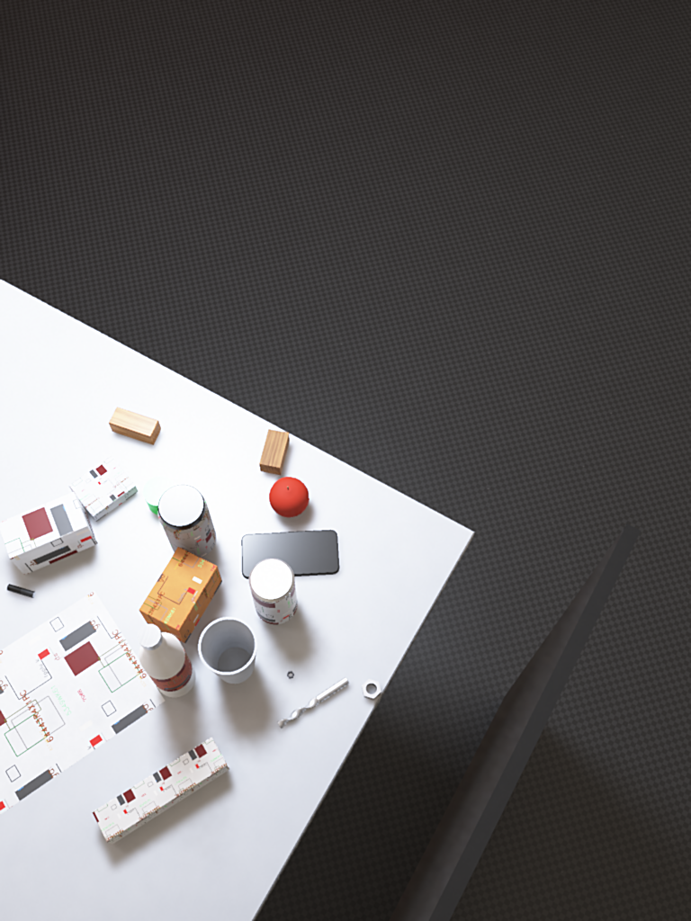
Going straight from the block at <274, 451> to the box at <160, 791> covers 1.8ft.
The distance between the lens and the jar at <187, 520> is 4.7ft.
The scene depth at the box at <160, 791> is 4.5ft.
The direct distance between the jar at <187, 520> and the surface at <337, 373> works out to 4.2ft.
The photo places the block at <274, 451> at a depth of 5.3ft.
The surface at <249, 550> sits 5.1ft from the camera.
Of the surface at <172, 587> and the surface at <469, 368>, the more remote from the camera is the surface at <469, 368>.
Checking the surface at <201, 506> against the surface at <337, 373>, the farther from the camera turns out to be the surface at <337, 373>.
